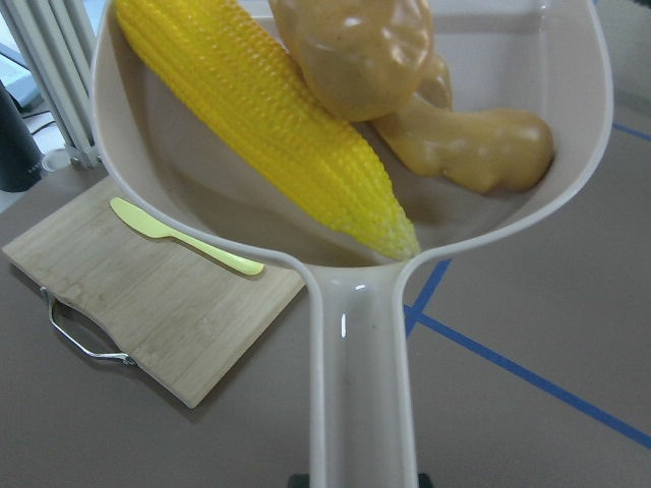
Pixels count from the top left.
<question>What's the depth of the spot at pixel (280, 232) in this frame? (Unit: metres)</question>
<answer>0.181</answer>
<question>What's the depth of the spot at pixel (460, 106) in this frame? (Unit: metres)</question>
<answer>0.211</answer>
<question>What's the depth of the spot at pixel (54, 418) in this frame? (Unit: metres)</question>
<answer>0.354</answer>
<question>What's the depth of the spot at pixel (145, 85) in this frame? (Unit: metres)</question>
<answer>0.201</answer>
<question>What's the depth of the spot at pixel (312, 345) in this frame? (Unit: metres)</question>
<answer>0.128</answer>
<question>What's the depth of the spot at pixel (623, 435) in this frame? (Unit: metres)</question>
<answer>0.363</answer>
